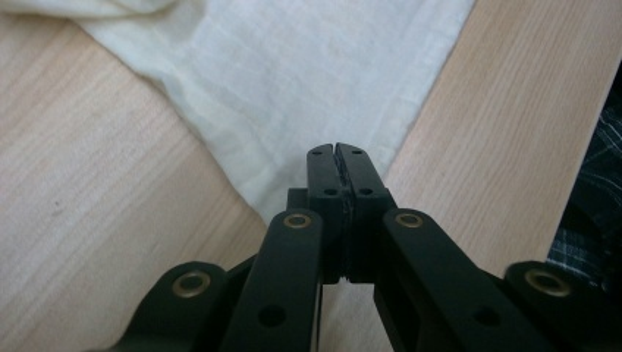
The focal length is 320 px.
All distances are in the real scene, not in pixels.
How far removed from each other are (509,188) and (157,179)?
0.433 ft

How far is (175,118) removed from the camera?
0.354 feet

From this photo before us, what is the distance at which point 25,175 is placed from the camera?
97 millimetres

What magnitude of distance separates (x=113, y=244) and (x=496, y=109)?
0.497ft

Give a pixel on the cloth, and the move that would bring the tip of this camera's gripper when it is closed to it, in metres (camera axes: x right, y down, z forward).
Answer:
(294, 88), offset (-0.016, -0.034, 0.006)

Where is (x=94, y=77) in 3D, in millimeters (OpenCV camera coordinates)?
(-73, -33, 106)

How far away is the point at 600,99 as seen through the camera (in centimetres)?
14.6

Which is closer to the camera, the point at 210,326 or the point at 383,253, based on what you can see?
the point at 210,326

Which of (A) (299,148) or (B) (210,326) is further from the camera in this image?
(A) (299,148)

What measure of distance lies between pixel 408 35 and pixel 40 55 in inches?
5.26

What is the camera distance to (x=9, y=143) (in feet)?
0.320

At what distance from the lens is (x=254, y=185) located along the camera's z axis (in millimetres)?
108

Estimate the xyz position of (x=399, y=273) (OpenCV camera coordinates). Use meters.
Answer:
(0.018, 0.020, 0.065)

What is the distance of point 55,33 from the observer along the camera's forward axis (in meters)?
0.106

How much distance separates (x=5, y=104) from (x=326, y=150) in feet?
0.338

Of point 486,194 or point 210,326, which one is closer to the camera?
point 210,326

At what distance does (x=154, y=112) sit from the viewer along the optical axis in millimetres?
107

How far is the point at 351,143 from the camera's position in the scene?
0.118 meters
